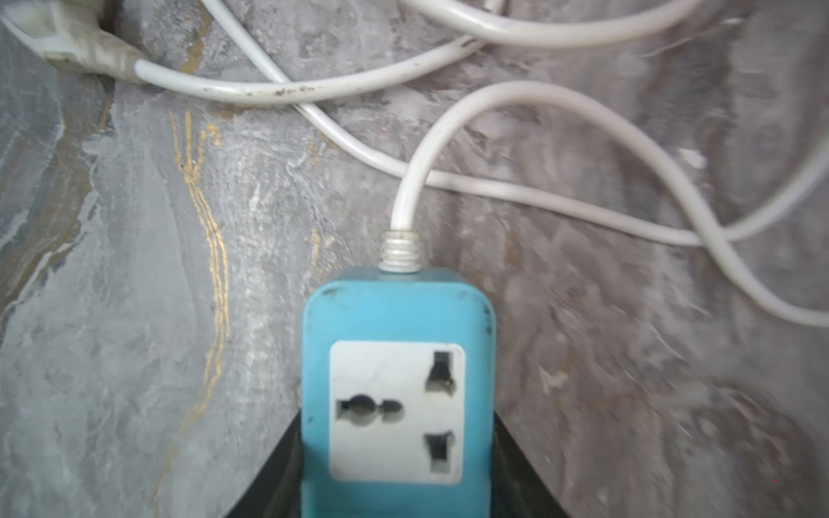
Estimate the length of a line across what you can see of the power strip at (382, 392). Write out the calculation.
Real span ~ 4.4 cm
Edge pixels: (302, 392), (493, 393)
Span in pixels = sqrt((493 - 302)**2 + (393 - 392)**2) = 191 px
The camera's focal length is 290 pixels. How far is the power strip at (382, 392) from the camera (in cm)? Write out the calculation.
Distance from the camera = focal length * real span / span in pixels = 290 * 4.4 / 191 = 6.7 cm
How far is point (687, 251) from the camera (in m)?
0.135
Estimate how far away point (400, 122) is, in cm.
12.8
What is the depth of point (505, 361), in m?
0.135
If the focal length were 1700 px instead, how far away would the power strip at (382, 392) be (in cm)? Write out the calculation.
Distance from the camera = focal length * real span / span in pixels = 1700 * 4.4 / 191 = 39.2 cm
